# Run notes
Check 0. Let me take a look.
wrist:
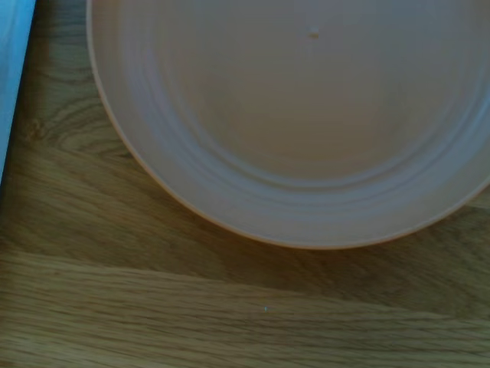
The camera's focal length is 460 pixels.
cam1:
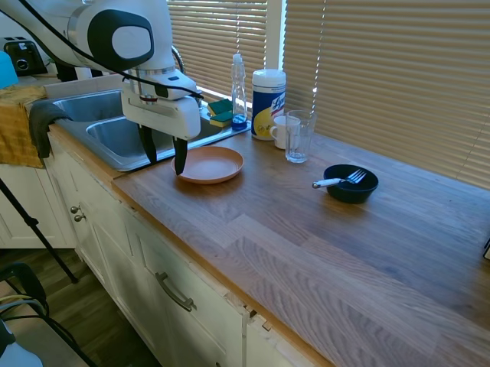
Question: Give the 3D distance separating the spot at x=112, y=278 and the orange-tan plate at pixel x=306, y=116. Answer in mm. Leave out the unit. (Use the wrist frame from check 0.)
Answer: 118

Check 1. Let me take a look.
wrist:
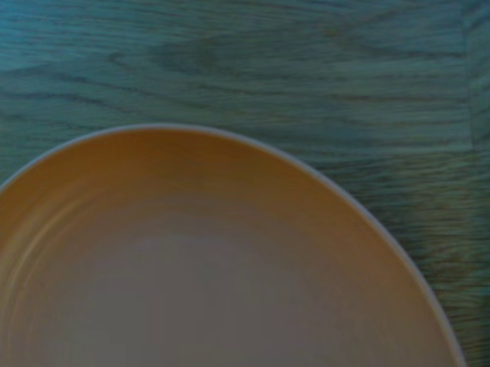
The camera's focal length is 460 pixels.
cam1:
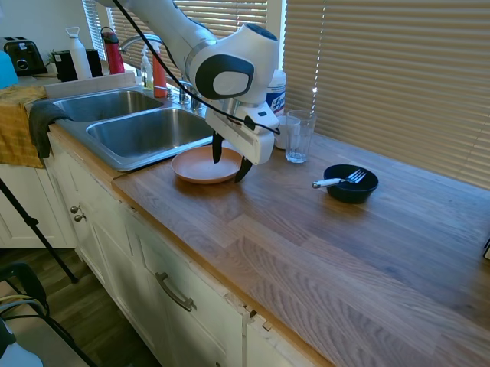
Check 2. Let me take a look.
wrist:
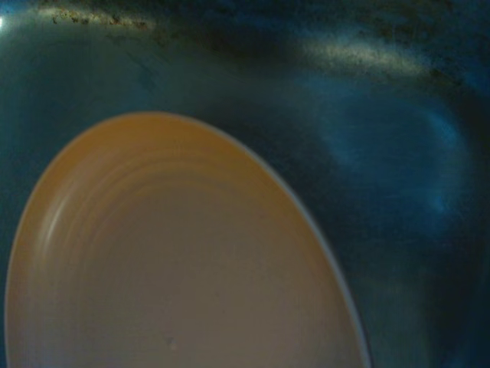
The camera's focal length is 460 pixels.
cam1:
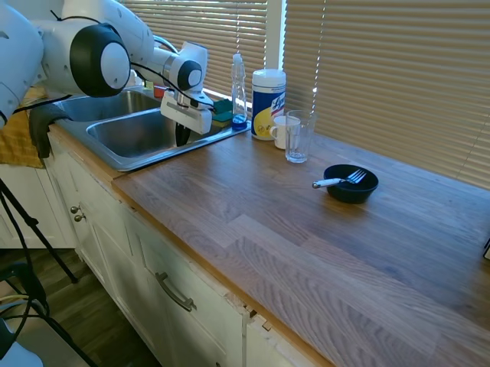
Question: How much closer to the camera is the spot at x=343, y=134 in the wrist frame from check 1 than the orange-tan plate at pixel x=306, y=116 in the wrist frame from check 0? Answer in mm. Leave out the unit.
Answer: 49

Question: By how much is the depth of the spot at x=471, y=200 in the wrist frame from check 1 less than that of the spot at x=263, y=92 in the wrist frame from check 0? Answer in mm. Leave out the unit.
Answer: 60

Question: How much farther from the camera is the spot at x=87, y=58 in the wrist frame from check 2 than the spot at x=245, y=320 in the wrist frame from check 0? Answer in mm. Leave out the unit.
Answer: 54

